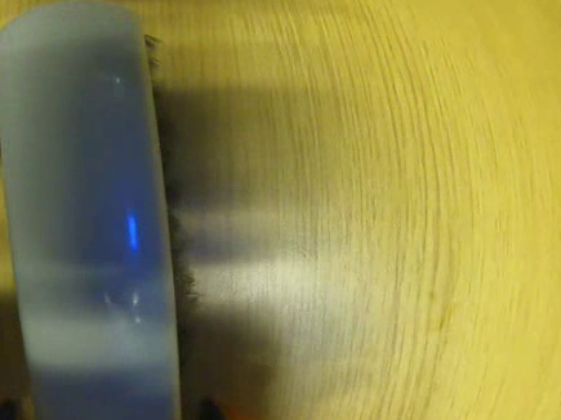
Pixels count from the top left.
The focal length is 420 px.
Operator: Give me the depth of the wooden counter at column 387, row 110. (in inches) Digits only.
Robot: 5.5
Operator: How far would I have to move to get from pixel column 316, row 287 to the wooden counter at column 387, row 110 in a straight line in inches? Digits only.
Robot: 2.9
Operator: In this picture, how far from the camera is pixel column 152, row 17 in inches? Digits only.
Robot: 4.8
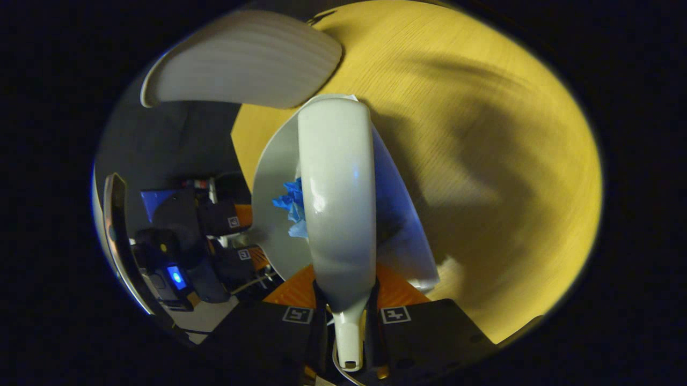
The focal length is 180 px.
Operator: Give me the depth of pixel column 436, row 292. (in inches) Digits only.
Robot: 5.6
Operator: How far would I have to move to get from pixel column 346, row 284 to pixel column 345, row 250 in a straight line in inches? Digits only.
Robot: 1.1
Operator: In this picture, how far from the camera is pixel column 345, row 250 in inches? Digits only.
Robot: 3.3
